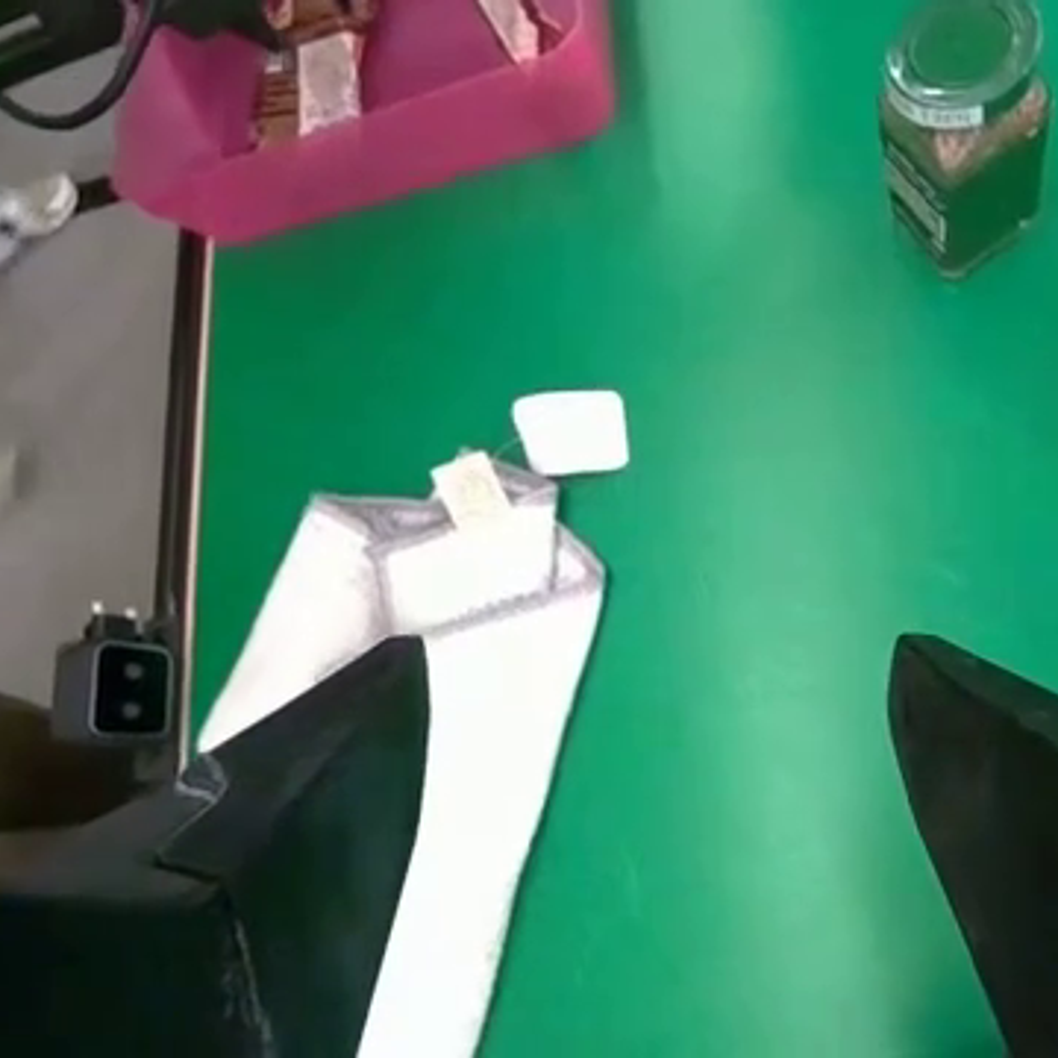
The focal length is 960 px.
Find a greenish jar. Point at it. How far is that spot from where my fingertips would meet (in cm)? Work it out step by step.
Where the fingertips would meet: pixel (683, 684), depth ~ 10.9 cm
Greenish jar: pixel (965, 107), depth ~ 28.8 cm
Ahead = object depth - fingertip depth = 28.8 - 10.9 = 17.9 cm
Right of the fingertips ~ 10.3 cm
Down from the fingertips ~ -14.4 cm
Straight-line distance = sqrt(ahead**2 + right**2 + down**2) = sqrt(17.9**2 + 10.3**2 + (-14.4)**2) = 25.2 cm
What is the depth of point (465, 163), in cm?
46.8
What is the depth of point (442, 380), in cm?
45.9
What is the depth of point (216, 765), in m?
0.072
